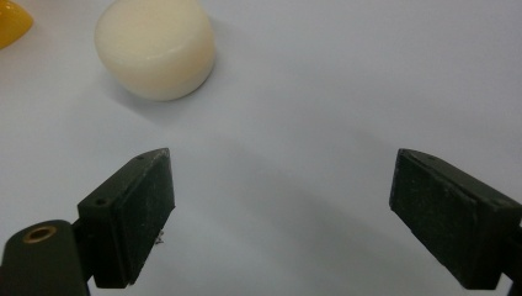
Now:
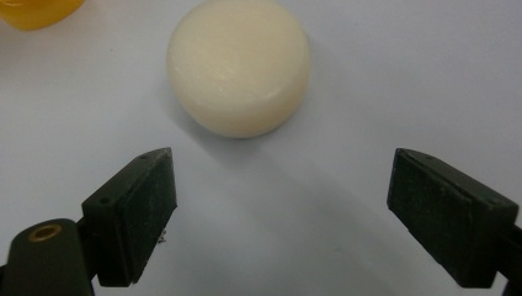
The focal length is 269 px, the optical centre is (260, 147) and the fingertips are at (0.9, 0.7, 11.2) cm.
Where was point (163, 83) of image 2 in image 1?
[102, 75]
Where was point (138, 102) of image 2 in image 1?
[84, 93]
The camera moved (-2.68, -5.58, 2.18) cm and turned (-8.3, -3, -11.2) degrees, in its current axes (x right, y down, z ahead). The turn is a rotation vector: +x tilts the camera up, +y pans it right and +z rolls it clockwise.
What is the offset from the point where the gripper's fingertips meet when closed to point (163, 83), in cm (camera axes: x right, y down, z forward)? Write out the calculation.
Same point in image 1: (102, 75)
Lens distortion: small
Without the rotation = (102, 75) rotated by (8.3, 3, 11.2) degrees = (133, 5)
Shift in y = 5 − 83 = -78 px
Pixels from centre = 5 − 147 = -142 px
Depth = (focal length × move down − pixels from centre × move ahead) / shift = (269 × (-5.58) − (-142) × 2.18) / (-78) = (-1501.02 − (-309.56)) / (-78) = -1191.46 / (-78) = 15.3 cm
Right of the camera = (x − centre x) × depth / focal length = (163 − 260) × 15.3 / 269 = -5.5 cm
Down from the camera = (y − centre y) × depth / focal length = (83 − 147) × 15.3 / 269 = -3.6 cm
Offset = (right, down, depth) − fingertips = (-5.5, -3.6, 15.3) − (0.9, 0.7, 11.2) = (-6.4, -4.3, 4.1) cm
Between the fingers? no
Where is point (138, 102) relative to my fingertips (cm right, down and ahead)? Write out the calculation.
Same point in image 1: (84, 93)
Lens distortion: small
Without the rotation = (84, 93) rotated by (8.3, 3, 11.2) degrees = (113, 21)
Shift in y = 21 − 102 = -81 px
Pixels from centre = 21 − 147 = -126 px
Depth = (focal length × move down − pixels from centre × move ahead) / shift = (269 × (-5.58) − (-126) × 2.18) / (-81) = (-1501.02 − (-274.68)) / (-81) = -1226.34 / (-81) = 15.1 cm
Right of the camera = (x − centre x) × depth / focal length = (138 − 260) × 15.1 / 269 = -6.8 cm
Down from the camera = (y − centre y) × depth / focal length = (102 − 147) × 15.1 / 269 = -2.5 cm
Offset = (right, down, depth) − fingertips = (-6.8, -2.5, 15.1) − (0.9, 0.7, 11.2) = (-7.7, -3.2, 3.9) cm
Between the fingers? no
